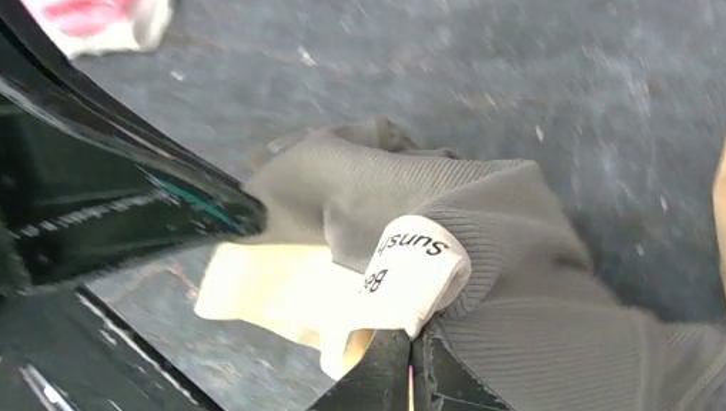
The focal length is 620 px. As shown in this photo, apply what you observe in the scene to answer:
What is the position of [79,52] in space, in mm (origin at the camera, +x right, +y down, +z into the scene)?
(-217, -117, 506)

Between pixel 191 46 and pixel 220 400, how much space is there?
0.248m

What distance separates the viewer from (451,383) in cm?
9.4

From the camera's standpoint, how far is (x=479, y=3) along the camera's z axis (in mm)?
356

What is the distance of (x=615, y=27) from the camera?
31.4 cm

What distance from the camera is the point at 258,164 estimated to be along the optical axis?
401 millimetres

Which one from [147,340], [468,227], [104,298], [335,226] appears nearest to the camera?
[468,227]

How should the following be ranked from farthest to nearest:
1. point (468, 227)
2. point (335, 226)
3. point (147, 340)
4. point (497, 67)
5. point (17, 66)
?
point (147, 340) > point (497, 67) > point (335, 226) > point (17, 66) > point (468, 227)

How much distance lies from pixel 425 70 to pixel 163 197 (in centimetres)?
19.3

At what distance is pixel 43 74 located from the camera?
0.647 feet

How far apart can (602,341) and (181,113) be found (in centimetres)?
34.1

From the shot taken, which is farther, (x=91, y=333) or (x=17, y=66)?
(x=91, y=333)

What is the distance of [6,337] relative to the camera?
1.524 feet

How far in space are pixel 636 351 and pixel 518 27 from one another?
20.3cm

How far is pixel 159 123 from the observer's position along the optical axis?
17.87 inches

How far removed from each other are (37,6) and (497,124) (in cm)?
37.6

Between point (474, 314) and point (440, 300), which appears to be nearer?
point (440, 300)

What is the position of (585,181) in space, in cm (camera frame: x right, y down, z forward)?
(11.1, -1.2, 30.0)

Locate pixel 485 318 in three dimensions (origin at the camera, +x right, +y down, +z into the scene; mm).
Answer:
(36, 33, 175)

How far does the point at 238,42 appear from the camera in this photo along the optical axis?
1.438 ft

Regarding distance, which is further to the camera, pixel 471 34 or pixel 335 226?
pixel 471 34

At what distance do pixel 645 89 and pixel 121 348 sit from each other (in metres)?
0.354

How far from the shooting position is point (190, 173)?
216 millimetres
